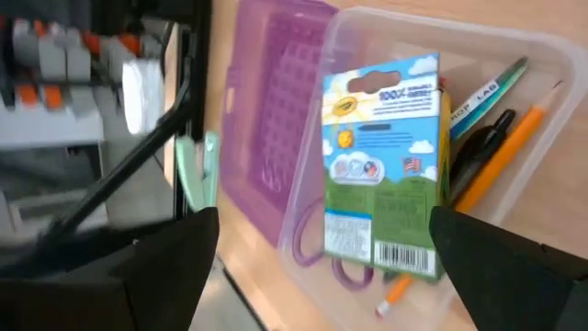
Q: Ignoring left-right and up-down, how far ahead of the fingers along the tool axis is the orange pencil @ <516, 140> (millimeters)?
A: 45 millimeters
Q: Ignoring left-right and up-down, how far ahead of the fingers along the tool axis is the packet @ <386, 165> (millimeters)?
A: 55 millimeters
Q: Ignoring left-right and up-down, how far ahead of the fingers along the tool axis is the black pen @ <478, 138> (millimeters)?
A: 58 millimeters
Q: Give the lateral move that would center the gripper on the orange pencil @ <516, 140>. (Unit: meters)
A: right by 0.099 meters
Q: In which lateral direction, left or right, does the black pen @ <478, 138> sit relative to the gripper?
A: right
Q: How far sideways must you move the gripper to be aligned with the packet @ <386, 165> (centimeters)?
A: right by 3.9 centimeters
